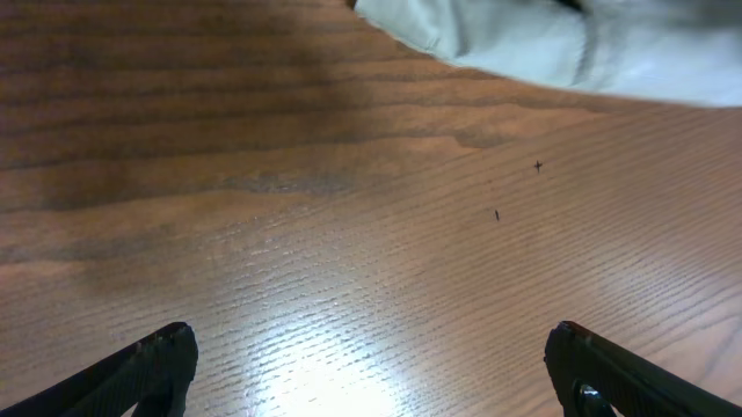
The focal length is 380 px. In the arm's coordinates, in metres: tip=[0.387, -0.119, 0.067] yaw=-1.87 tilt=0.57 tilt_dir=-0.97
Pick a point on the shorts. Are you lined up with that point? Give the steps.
Shorts: pixel (557, 48)
Spot straight below the gripper: (307, 281)
Offset right in the image ≈ 0.132 m
Offset up in the image ≈ 0.119 m
Image right, in the arm's axes = (cos(yaw), sin(yaw)) = (cos(-1.87), sin(-1.87)) = (-0.295, -0.956)
Image up, in the arm's axes = (-sin(yaw), cos(yaw)) = (0.956, -0.295)
Move = offset right · image right + offset up · image up = 0.132 · (-0.295, -0.956) + 0.119 · (0.956, -0.295) = (0.075, -0.161) m
New position = tip + move = (0.387, -0.119) + (0.075, -0.161) = (0.462, -0.280) m
Length of the move = √(0.075² + (-0.161)²) = 0.178 m
Lined up (within 0.02 m)? 0.178 ≥ 0.02, so no
